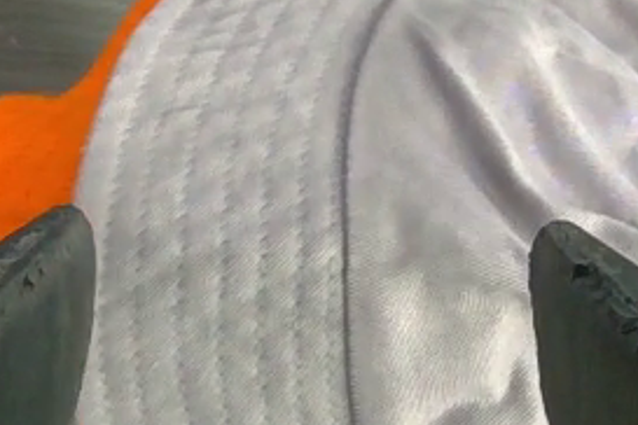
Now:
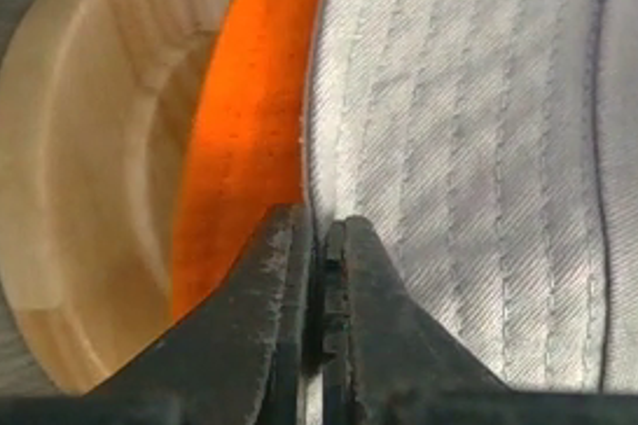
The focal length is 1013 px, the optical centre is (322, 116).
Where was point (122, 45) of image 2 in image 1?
out of view
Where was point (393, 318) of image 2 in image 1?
on the gripper
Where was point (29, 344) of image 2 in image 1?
out of view
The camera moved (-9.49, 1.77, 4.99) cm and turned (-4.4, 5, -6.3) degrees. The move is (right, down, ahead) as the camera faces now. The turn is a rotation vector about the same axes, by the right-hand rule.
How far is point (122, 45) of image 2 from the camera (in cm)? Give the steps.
Same point in image 1: out of view, so can't triangulate
Depth by eye ≈ 28.3 cm
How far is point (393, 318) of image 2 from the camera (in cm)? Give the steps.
Same point in image 1: it moves with the camera, so can't triangulate
Depth by eye ≈ 10.0 cm
